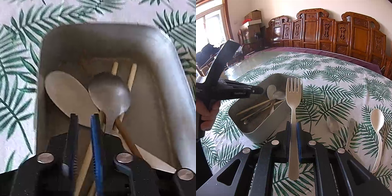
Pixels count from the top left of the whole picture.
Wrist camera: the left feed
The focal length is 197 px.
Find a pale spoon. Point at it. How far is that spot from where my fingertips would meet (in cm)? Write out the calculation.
Where the fingertips would meet: at (84, 122), depth ≈ 13.1 cm
Pale spoon: at (66, 93), depth ≈ 17.5 cm
Forward = object depth - fingertip depth = 17.5 - 13.1 = 4.4 cm
Right of the fingertips ≈ -1.7 cm
Down from the fingertips ≈ -1.5 cm
Distance = sqrt(forward^2 + right^2 + down^2) = sqrt(4.4^2 + (-1.7)^2 + (-1.5)^2) = 4.9 cm
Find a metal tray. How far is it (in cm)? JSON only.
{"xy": [190, 96], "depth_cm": 14.0}
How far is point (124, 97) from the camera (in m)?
0.182
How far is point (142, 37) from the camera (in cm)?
18.7
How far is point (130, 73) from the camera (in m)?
0.208
